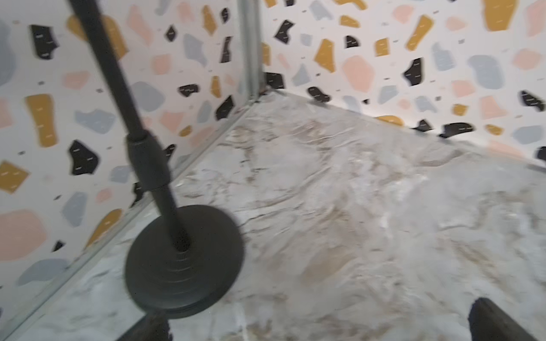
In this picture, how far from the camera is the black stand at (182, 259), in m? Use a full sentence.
The estimated depth of the black stand at (182, 259) from the camera is 0.30 metres.
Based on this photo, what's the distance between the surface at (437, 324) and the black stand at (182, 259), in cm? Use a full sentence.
A string stretched from the surface at (437, 324) to the black stand at (182, 259) would measure 25 centimetres.
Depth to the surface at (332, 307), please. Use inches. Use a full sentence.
From where the picture was taken, the surface at (332, 307) is about 11 inches away.
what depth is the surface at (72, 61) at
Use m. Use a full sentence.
The surface at (72, 61) has a depth from the camera of 0.32 metres.
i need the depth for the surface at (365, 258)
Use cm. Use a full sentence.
Measured from the camera, the surface at (365, 258) is 31 centimetres away.
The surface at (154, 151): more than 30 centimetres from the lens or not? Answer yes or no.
No.
